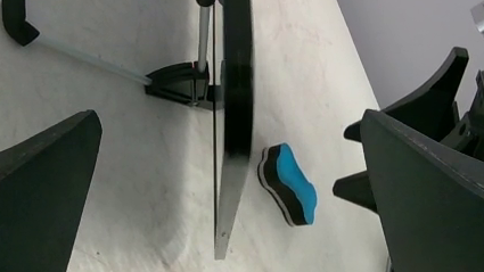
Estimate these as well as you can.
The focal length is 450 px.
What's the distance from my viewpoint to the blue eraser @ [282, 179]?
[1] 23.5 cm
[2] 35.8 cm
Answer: 2
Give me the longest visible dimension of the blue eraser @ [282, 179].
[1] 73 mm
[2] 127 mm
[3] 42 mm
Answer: 1
